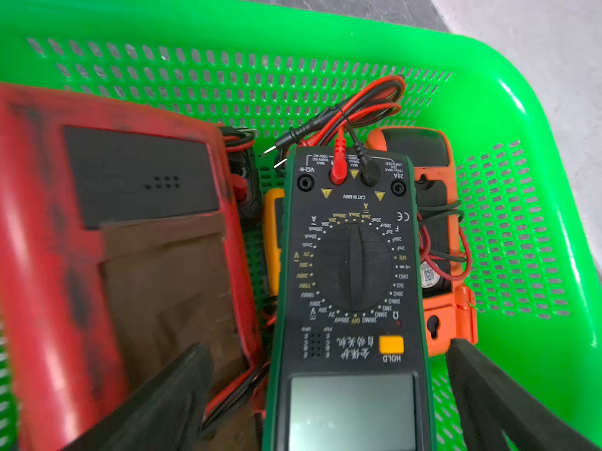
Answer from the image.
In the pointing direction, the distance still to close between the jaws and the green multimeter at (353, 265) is 4.8 cm.
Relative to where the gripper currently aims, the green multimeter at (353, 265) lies 1.3 cm to the right and 0.4 cm up.
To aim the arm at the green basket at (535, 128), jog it 15.7 cm to the right and 5.6 cm up.
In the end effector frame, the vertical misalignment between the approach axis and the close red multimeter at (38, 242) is 4.6 cm up.
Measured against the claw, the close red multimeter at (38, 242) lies left.
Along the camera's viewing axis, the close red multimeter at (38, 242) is 7.7 cm out.
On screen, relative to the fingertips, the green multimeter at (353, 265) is higher.
